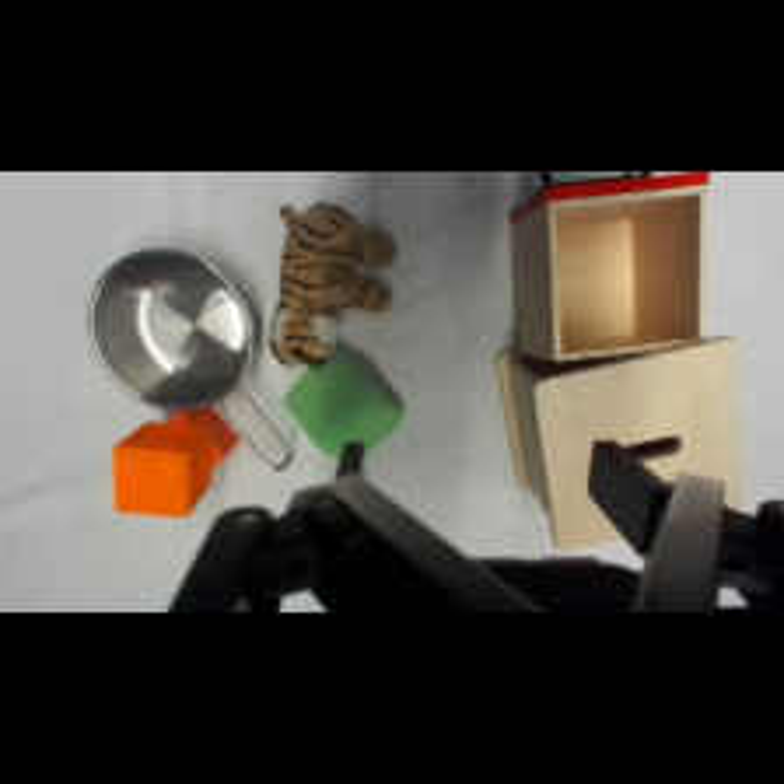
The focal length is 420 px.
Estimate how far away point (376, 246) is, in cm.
36.6
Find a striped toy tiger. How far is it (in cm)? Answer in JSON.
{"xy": [327, 271], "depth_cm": 33.0}
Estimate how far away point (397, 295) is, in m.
0.40
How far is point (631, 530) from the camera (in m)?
0.12
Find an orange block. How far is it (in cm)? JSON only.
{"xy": [166, 470], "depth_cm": 33.1}
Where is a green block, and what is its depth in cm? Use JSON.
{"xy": [341, 400], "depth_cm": 38.5}
